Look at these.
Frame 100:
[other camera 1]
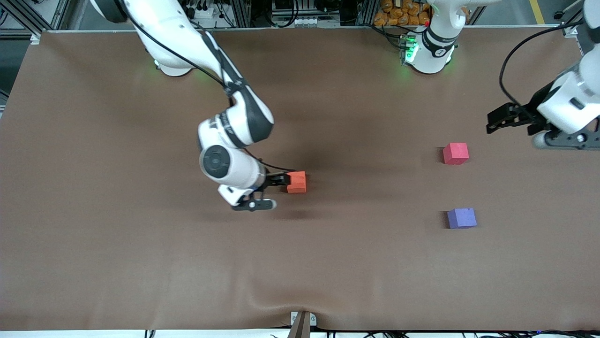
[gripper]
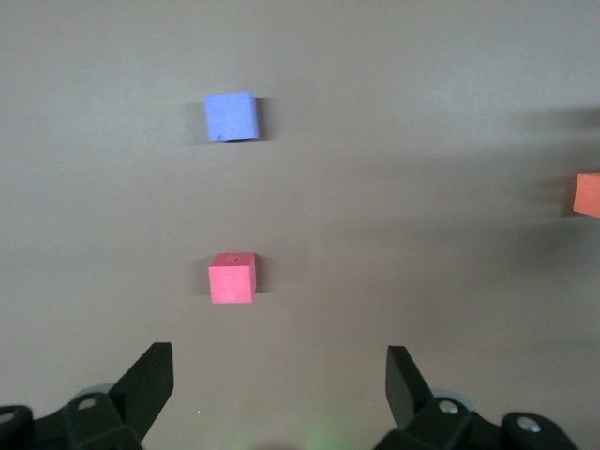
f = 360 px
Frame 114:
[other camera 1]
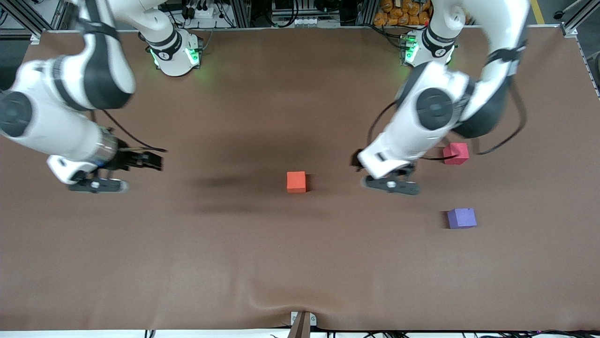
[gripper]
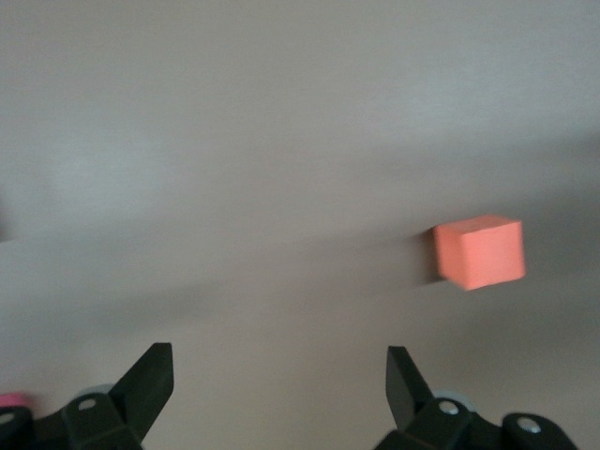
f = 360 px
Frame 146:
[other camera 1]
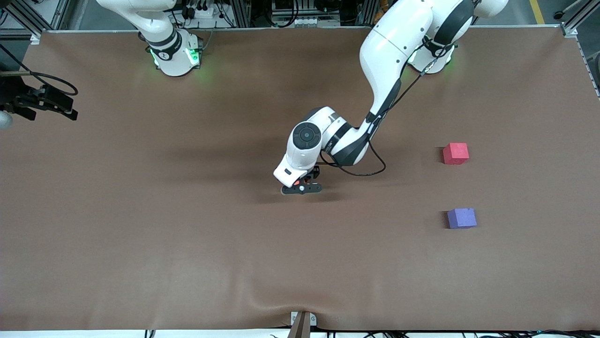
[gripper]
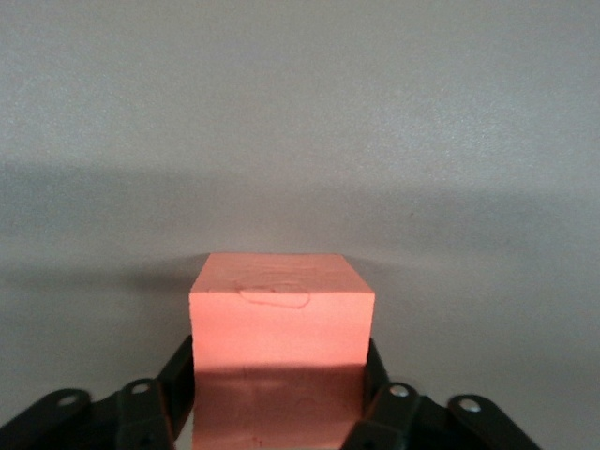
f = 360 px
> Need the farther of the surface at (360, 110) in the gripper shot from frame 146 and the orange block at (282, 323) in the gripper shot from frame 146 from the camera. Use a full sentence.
From the camera's viewpoint, the farther of the surface at (360, 110) in the gripper shot from frame 146 and the orange block at (282, 323) in the gripper shot from frame 146 is the surface at (360, 110) in the gripper shot from frame 146.
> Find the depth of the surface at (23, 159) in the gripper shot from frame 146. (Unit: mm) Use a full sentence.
The camera's distance to the surface at (23, 159) in the gripper shot from frame 146 comes out to 154 mm.
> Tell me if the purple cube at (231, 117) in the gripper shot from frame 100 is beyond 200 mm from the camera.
yes
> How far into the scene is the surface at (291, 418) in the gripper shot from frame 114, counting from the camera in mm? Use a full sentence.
The distance from the camera to the surface at (291, 418) in the gripper shot from frame 114 is 447 mm.
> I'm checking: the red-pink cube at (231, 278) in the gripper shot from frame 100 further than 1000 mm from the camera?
no
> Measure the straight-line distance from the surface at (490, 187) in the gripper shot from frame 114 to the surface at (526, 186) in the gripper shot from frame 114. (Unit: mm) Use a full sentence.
The straight-line distance between the surface at (490, 187) in the gripper shot from frame 114 and the surface at (526, 186) in the gripper shot from frame 114 is 43 mm.
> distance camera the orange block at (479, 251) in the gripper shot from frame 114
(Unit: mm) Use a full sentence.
The orange block at (479, 251) in the gripper shot from frame 114 sits 367 mm from the camera.
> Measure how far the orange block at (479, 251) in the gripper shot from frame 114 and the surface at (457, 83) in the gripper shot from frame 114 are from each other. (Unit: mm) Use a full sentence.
The distance from the orange block at (479, 251) in the gripper shot from frame 114 to the surface at (457, 83) in the gripper shot from frame 114 is 183 mm.
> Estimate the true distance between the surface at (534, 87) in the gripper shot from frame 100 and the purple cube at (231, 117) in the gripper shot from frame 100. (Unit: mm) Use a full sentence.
Going straight from the surface at (534, 87) in the gripper shot from frame 100 to the purple cube at (231, 117) in the gripper shot from frame 100 covers 442 mm.
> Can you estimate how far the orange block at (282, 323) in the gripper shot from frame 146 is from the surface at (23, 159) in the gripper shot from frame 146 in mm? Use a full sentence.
The 3D distance between the surface at (23, 159) in the gripper shot from frame 146 and the orange block at (282, 323) in the gripper shot from frame 146 comes to 132 mm.
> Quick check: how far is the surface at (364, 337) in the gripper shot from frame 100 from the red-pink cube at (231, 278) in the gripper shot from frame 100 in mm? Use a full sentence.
A straight line from the surface at (364, 337) in the gripper shot from frame 100 to the red-pink cube at (231, 278) in the gripper shot from frame 100 would be 257 mm long.
